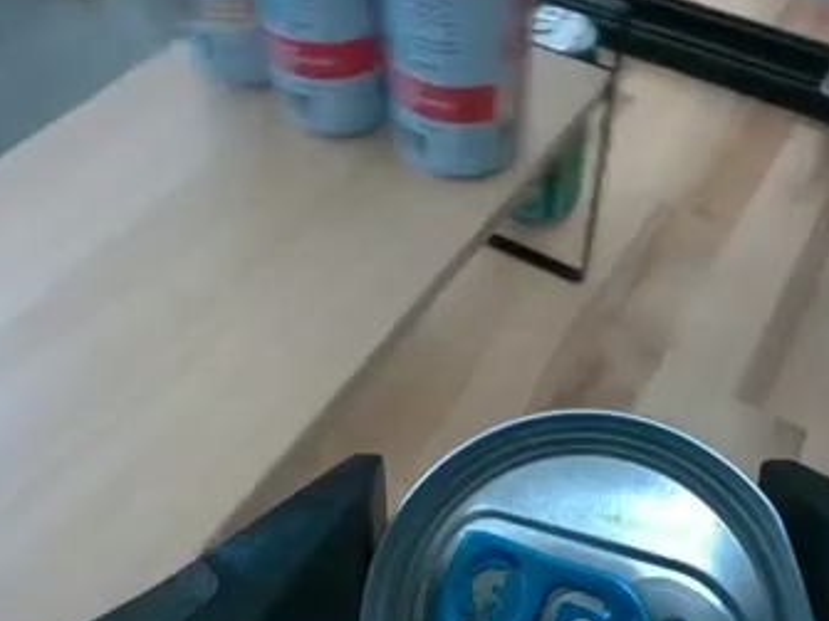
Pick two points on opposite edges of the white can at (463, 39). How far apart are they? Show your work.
True size ≈ 5.1 cm
Edges: (389, 39), (528, 39)
Size in the image = 528 − 389 = 139 px
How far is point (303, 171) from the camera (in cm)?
34.0
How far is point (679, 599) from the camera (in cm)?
8.9
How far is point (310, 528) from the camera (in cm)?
8.2
